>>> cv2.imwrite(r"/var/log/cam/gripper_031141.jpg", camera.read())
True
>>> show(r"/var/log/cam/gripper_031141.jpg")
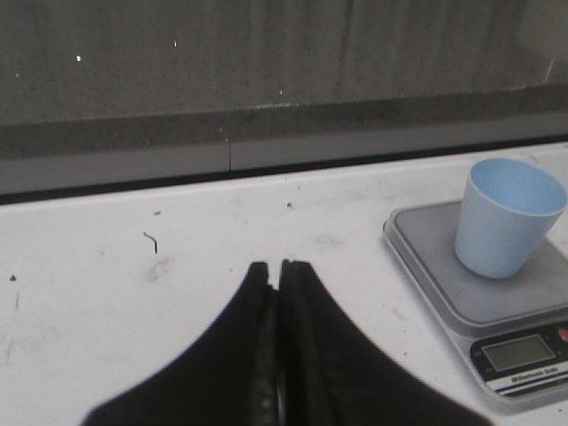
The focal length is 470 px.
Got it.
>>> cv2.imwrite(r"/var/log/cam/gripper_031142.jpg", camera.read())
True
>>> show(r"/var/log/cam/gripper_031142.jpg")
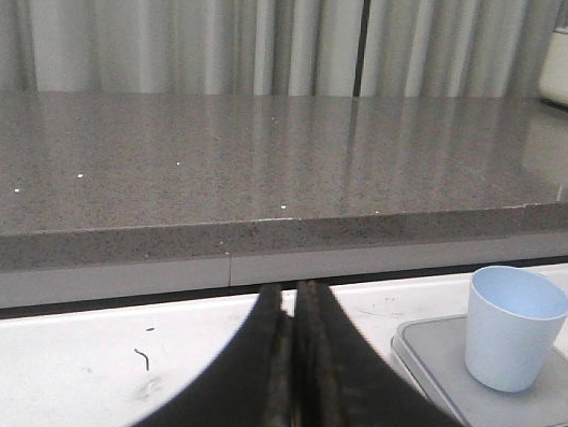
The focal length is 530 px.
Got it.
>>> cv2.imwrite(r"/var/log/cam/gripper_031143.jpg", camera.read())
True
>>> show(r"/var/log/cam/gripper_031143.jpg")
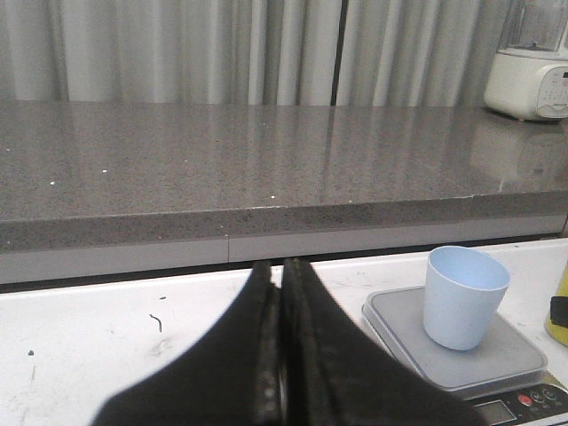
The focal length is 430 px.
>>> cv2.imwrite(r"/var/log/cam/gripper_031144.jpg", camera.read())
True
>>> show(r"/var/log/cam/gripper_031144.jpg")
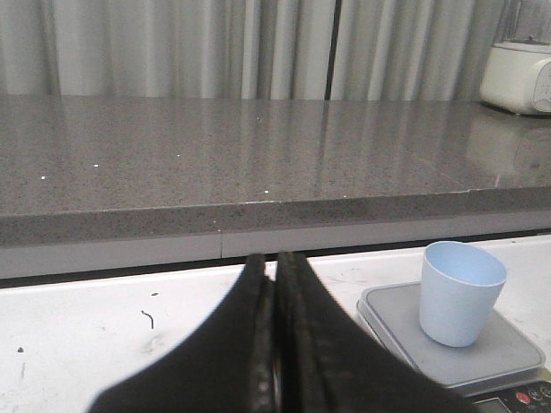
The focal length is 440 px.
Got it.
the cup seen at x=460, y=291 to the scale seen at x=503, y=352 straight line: 9.7 cm
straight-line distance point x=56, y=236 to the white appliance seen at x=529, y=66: 115.2 cm
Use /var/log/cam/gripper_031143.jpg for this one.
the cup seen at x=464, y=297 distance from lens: 39.9 cm
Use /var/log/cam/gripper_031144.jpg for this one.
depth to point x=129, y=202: 55.2 cm
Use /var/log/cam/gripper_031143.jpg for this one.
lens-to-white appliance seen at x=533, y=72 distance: 113.7 cm
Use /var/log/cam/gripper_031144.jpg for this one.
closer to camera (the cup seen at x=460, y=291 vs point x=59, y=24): the cup seen at x=460, y=291
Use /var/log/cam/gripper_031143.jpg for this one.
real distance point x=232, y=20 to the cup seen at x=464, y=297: 92.3 cm
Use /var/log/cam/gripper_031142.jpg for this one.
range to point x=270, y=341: 9.4 cm
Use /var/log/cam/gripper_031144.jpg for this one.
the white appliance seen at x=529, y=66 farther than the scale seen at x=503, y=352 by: 67.7 cm
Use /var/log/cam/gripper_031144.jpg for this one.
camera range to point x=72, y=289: 54.2 cm
